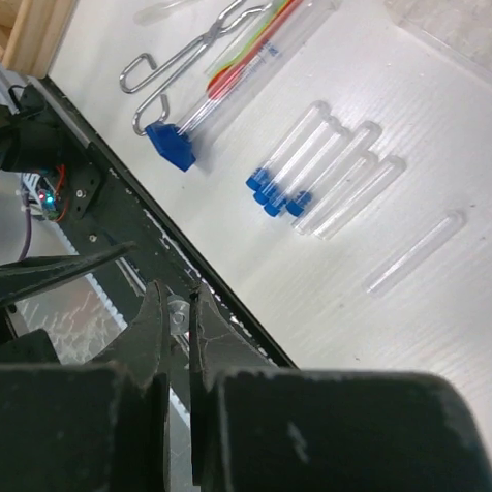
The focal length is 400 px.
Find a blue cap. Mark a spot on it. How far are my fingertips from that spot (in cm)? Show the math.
Where the fingertips would meet: pixel (183, 290), depth ≈ 14.9 cm
Blue cap: pixel (173, 146), depth ≈ 34.4 cm
Ahead = object depth − fingertip depth = 34.4 − 14.9 = 19.5 cm
Right of the fingertips ≈ -1.1 cm
Down from the fingertips ≈ -10.1 cm
Straight-line distance = √(ahead² + right² + down²) = √(19.5² + (-1.1)² + (-10.1)²) = 22.0 cm
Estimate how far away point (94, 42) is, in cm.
45.3
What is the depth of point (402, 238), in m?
0.273
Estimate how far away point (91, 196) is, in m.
0.459
